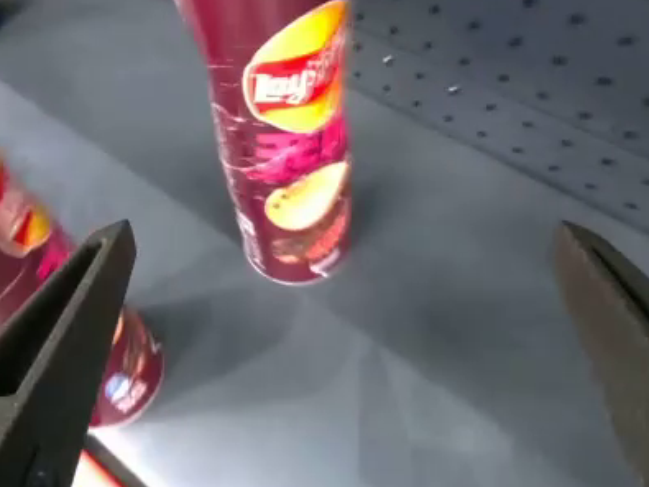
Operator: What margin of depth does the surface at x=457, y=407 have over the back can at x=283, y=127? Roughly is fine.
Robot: The surface at x=457, y=407 is farther by 3in.
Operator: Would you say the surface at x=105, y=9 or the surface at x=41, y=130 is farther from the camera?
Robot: I think the surface at x=105, y=9.
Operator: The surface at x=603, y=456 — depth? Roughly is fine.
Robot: The camera is 10in from the surface at x=603, y=456.
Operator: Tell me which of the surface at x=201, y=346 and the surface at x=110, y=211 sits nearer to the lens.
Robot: Pretty sure it's the surface at x=201, y=346.
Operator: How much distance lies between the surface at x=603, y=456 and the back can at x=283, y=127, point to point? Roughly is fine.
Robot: Looks like 9in.
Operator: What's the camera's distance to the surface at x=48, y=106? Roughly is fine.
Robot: Maybe 16in.
